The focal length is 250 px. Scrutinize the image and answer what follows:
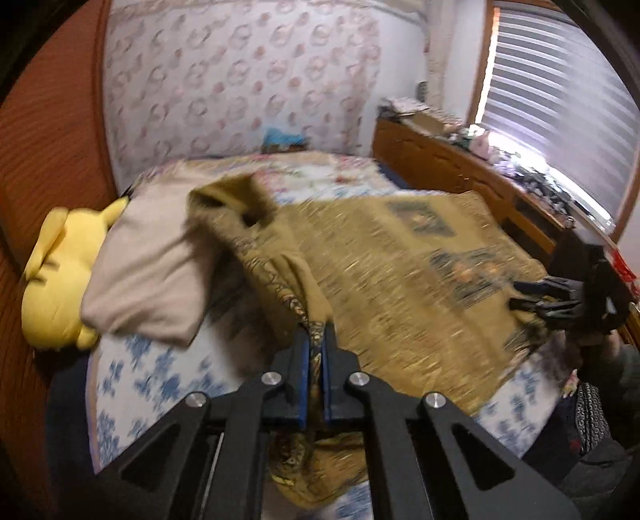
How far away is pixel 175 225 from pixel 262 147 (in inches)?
73.19

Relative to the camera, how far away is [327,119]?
6.065ft

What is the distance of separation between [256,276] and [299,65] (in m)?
2.067

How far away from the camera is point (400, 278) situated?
256 mm

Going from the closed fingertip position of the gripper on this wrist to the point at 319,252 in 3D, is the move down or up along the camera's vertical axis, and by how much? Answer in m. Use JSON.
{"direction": "up", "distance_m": 0.050}

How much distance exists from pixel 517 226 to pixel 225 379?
1.527 metres

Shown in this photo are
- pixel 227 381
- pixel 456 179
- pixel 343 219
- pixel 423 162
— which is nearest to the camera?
pixel 227 381

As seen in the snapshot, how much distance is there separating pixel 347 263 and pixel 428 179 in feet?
5.560

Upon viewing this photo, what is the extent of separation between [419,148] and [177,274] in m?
1.913

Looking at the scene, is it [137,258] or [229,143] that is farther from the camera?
[229,143]

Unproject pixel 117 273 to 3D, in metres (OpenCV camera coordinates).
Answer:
(-0.209, 0.008, 0.195)

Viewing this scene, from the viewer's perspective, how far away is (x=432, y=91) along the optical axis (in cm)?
157.1

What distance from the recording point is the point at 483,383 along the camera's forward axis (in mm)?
170

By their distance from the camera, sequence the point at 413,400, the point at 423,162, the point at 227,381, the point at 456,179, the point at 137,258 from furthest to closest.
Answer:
1. the point at 423,162
2. the point at 456,179
3. the point at 137,258
4. the point at 227,381
5. the point at 413,400

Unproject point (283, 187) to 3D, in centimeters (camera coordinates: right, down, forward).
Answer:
(-15.0, -34.3, 104.4)

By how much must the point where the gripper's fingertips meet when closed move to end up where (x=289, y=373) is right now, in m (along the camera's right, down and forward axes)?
(-0.010, 0.006, -0.046)

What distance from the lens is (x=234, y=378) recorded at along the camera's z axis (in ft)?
0.569

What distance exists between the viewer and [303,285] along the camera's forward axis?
0.445 feet

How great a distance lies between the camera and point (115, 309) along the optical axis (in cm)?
17.4

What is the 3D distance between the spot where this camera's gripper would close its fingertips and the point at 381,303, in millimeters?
116

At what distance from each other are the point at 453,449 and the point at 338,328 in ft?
0.532

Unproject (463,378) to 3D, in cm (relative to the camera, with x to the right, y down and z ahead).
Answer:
(12.9, 10.0, 17.3)

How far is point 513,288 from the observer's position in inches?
11.05

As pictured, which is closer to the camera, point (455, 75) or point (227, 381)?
point (227, 381)

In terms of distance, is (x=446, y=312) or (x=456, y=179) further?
(x=456, y=179)

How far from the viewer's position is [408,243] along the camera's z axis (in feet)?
1.029

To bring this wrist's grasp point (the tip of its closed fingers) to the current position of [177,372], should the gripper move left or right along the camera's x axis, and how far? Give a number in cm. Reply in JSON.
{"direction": "left", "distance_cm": 11.7}
